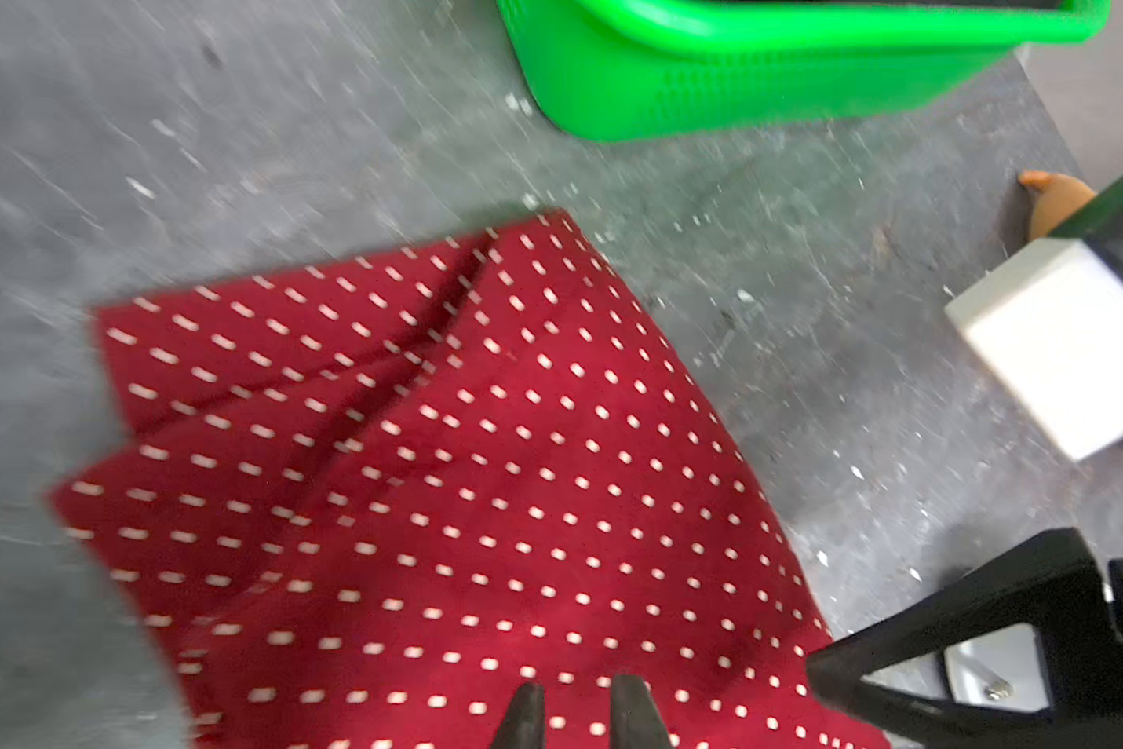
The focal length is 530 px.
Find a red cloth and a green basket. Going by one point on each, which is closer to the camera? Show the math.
Red cloth: at (431, 498), depth ≈ 17.6 cm
Green basket: at (676, 82), depth ≈ 23.2 cm
Compare the depths: 17.6 < 23.2
Closer to the camera: red cloth
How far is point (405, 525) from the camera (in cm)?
17.1
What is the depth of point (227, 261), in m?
0.202
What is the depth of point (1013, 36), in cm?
26.2
